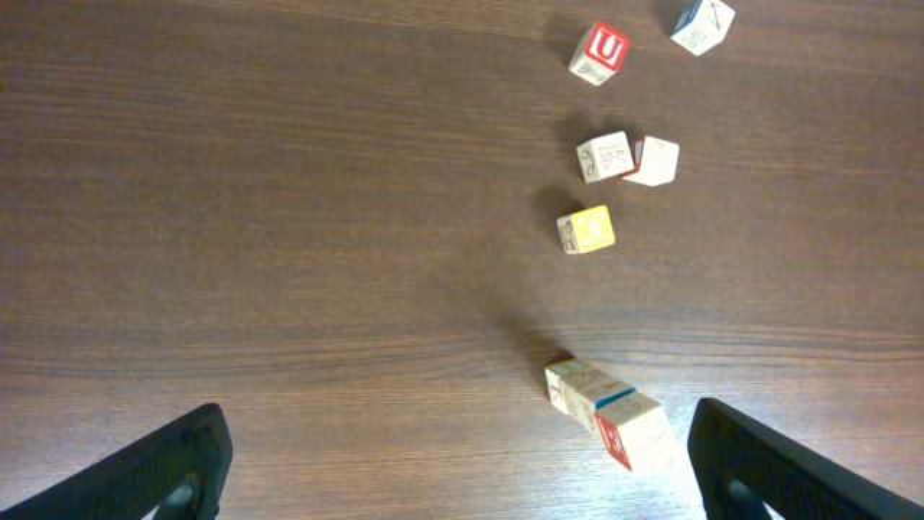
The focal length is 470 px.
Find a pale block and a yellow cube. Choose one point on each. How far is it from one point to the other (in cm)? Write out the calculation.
Pale block: pixel (604, 153), depth ~ 36.2 cm
Yellow cube: pixel (585, 226), depth ~ 35.6 cm
Difference in the image plane ~ 5.9 cm
Depth difference = 36.2 - 35.6 = 0.6 cm
Straight-line distance = sqrt(difference in the image plane**2 + depth difference**2) = sqrt(5.9**2 + 0.6**2) = 5.9 cm
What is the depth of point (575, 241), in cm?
35.9
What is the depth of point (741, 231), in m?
0.418
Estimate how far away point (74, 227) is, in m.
0.319
